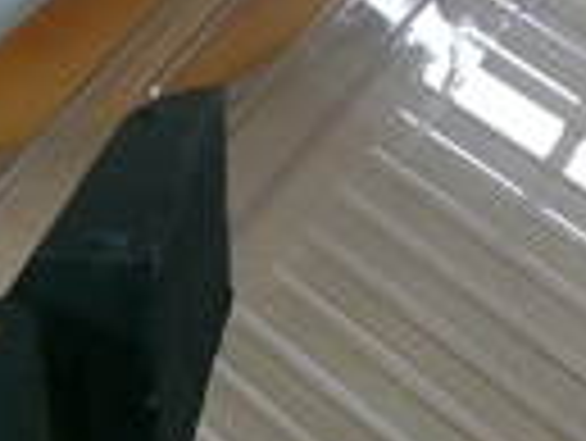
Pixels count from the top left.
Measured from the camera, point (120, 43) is eighteen centimetres away.
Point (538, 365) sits eighteen centimetres from the camera.
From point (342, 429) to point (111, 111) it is seven centimetres.
